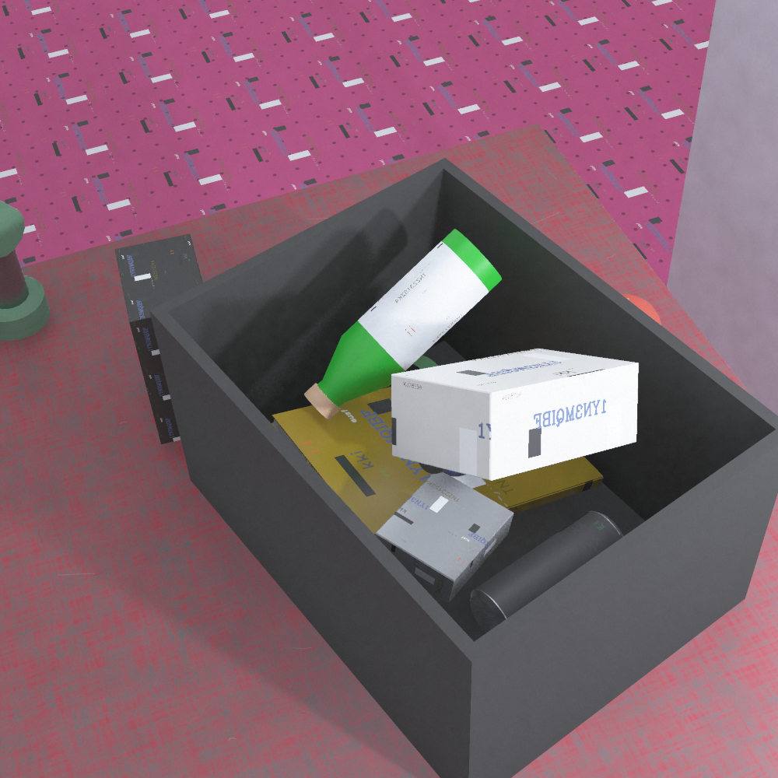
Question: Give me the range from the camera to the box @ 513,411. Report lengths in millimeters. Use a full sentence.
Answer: The range from the camera to the box @ 513,411 is 878 mm.

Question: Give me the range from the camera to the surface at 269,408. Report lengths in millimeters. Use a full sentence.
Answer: The range from the camera to the surface at 269,408 is 1194 mm.

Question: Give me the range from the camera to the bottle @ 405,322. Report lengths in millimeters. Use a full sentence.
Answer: The range from the camera to the bottle @ 405,322 is 1044 mm.

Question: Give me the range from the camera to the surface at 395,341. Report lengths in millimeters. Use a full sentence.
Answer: The range from the camera to the surface at 395,341 is 1046 mm.

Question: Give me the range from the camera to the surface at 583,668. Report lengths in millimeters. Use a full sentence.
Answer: The range from the camera to the surface at 583,668 is 953 mm.

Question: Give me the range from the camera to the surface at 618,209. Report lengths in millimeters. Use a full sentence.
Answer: The range from the camera to the surface at 618,209 is 2425 mm.

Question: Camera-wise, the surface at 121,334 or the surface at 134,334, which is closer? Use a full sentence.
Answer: Between the surface at 121,334 and the surface at 134,334, the one that comes first in depth is the surface at 134,334.

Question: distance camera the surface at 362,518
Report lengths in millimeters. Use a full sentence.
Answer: In this image, the depth of the surface at 362,518 is roughly 1001 mm.

